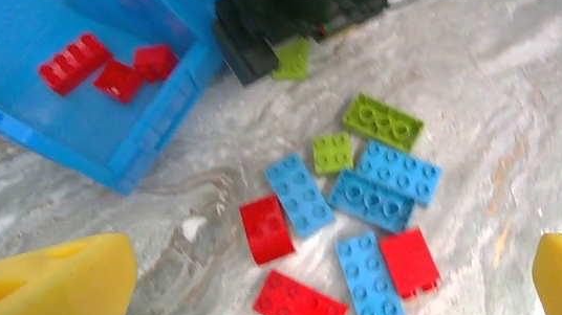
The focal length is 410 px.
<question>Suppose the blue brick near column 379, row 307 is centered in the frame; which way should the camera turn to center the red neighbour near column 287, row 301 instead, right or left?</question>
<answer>left</answer>
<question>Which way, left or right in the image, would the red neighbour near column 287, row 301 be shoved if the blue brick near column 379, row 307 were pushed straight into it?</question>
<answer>left</answer>
